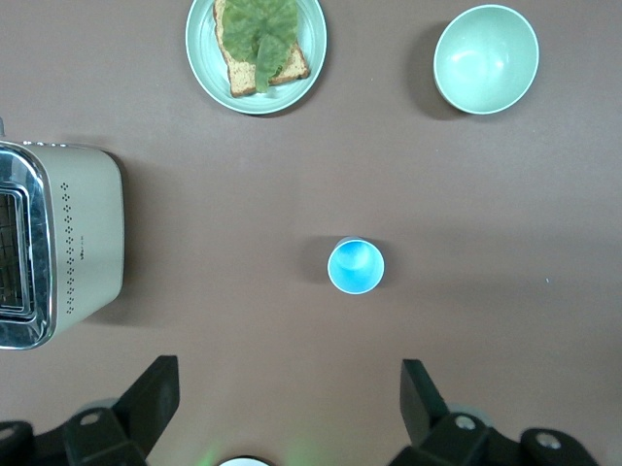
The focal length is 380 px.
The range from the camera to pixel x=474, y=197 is 22.6 inches.
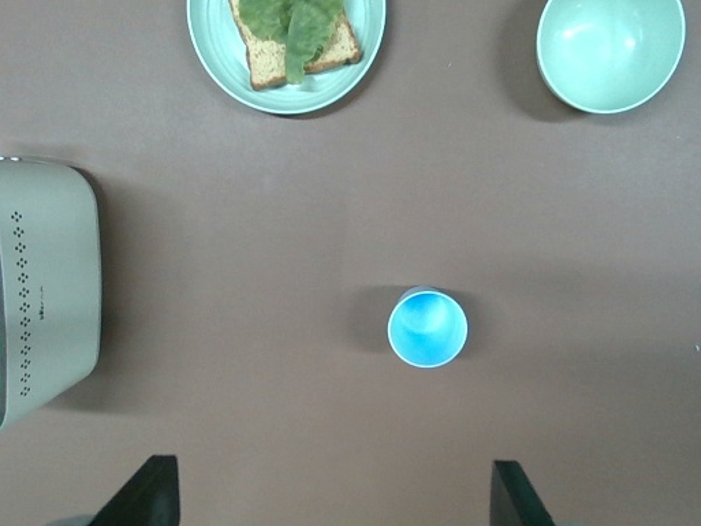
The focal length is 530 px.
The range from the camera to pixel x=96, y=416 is 25.3 inches.
